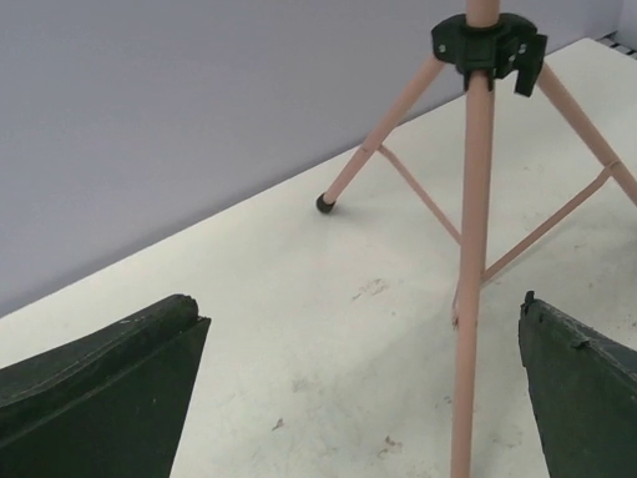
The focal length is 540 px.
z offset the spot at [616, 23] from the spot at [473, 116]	47.6 centimetres.
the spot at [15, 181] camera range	53.4 centimetres.
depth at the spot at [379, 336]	49.4 centimetres.
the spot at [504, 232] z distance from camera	54.8 centimetres.
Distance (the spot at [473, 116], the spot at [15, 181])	43.5 centimetres.
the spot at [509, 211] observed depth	56.6 centimetres.
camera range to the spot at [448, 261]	53.7 centimetres.
